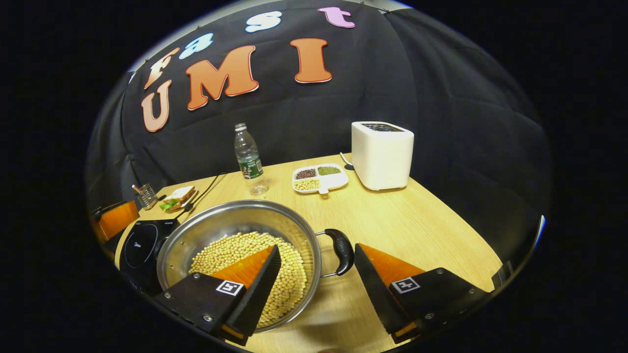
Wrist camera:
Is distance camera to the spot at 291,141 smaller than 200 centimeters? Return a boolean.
True
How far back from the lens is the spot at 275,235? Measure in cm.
Depth: 25.1 centimeters.
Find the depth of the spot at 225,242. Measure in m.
I'd say 0.239 meters.
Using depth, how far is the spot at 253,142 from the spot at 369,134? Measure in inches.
Estimated: 11.3 inches.
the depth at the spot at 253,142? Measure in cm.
The camera is 37.7 centimeters from the spot at 253,142.
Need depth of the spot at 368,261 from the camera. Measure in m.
Somewhere near 0.107 meters.
